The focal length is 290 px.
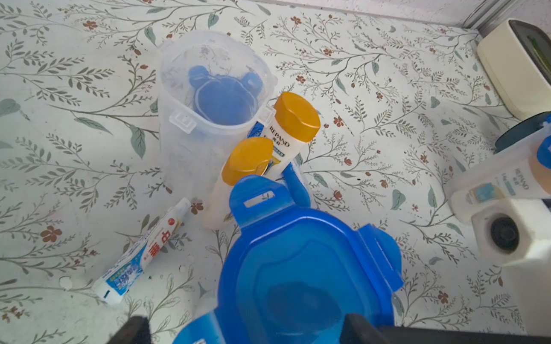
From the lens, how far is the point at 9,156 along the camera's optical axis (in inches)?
9.70

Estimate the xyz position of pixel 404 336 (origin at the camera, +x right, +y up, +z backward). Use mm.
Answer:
(54, -65, -127)

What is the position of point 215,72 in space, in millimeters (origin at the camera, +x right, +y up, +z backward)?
(-43, 66, -200)

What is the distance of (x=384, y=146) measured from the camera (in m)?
0.415

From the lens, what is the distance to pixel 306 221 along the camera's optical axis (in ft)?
0.471

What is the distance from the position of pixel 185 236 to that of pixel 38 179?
142 mm

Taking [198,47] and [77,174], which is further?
[77,174]

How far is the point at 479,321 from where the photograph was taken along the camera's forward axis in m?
0.347

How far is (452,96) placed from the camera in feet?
1.741

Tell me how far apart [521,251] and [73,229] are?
1.044 ft

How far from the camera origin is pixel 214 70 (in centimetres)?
19.9

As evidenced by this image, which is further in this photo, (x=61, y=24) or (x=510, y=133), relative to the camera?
(x=510, y=133)

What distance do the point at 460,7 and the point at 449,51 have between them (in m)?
0.182

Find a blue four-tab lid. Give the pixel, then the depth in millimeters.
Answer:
(302,303), 132 millimeters

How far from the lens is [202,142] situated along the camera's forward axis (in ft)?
0.636

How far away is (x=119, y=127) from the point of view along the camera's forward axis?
29.5 centimetres

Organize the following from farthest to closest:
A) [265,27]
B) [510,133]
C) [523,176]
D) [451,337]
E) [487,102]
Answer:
[487,102] → [510,133] → [265,27] → [523,176] → [451,337]

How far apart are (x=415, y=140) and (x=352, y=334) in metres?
0.410
